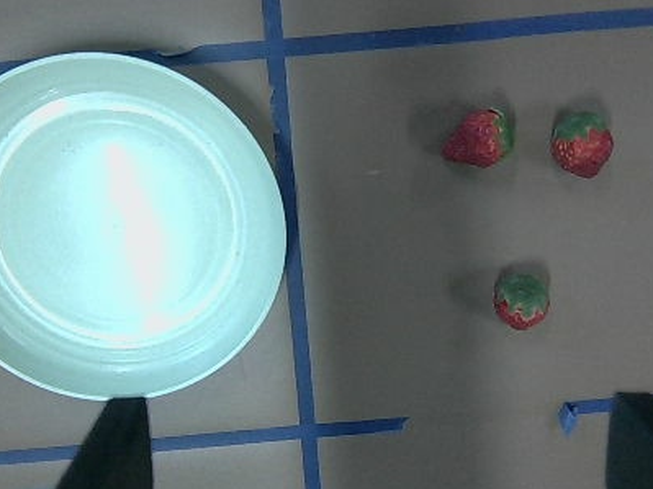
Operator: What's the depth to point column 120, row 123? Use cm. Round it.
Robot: Estimated at 41 cm.
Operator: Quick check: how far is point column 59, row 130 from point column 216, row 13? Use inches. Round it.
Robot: Approximately 4 in.
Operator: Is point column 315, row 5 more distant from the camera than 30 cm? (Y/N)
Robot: Y.
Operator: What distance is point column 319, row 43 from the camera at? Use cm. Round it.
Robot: Estimated at 41 cm.
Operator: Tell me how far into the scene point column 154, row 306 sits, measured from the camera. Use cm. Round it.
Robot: Depth: 45 cm.
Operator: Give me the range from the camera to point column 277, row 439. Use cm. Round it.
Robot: Depth: 49 cm.
